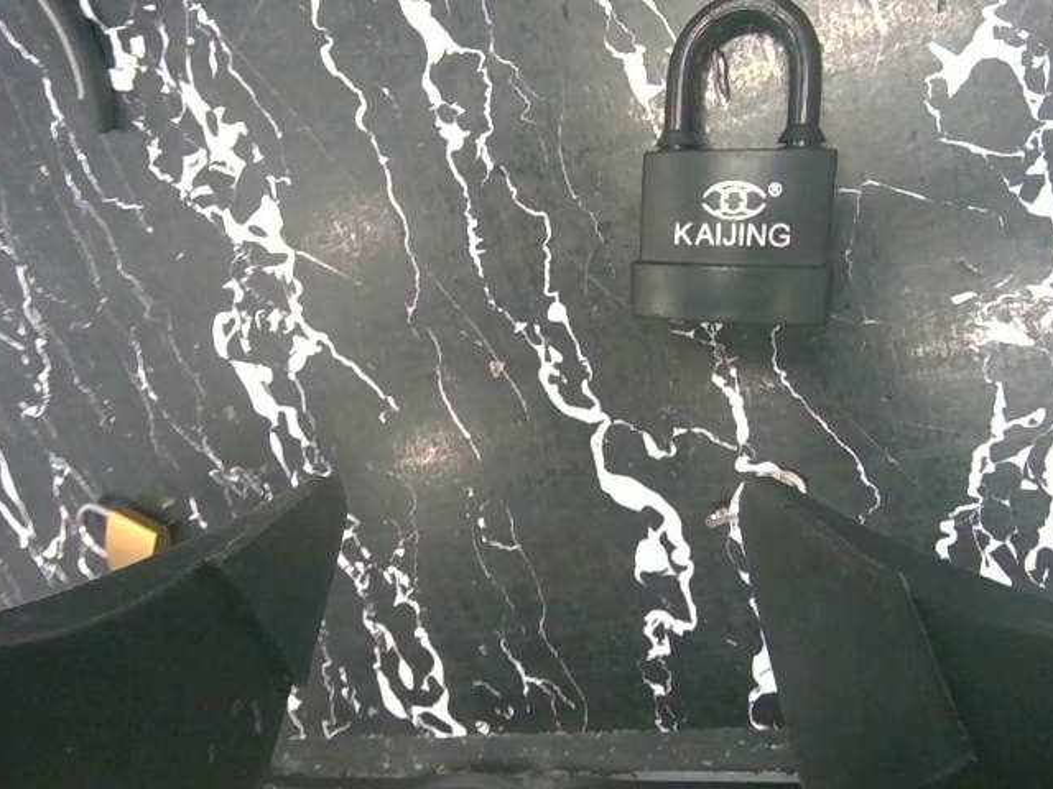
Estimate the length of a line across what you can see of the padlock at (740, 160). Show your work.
Physical size ~ 5.1 cm
Opposite edges: (644, 156), (836, 165)
Size in the image = sqrt((836 - 644)**2 + (165 - 156)**2) = 192 px
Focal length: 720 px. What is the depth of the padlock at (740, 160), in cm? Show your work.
Depth = focal length * physical size / size in the image = 720 * 5.1 / 192 = 19.1 cm
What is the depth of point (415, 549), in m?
0.303
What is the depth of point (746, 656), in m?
0.266
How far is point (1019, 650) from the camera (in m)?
0.062
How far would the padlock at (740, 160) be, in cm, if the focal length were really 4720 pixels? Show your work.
Depth = focal length * physical size / size in the image = 4720 * 5.1 / 192 = 125.4 cm
